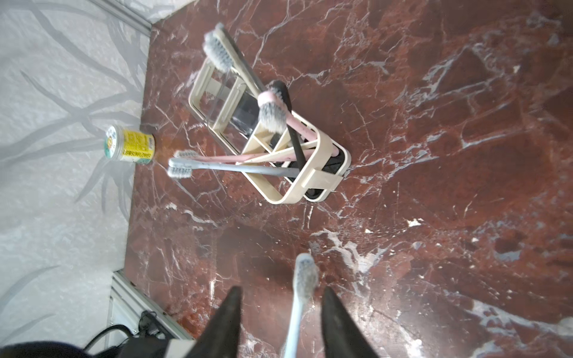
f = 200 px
What's the planar correction from the current tool axis to the toothbrush at <182, 166>? (Unit: cm)
Answer: 9.1 left and 1.6 up
What advance is still needed to bring the fingertips level with the toothbrush at <182, 166>? (Unit: cm) Leave out the unit.
Answer: 10.8
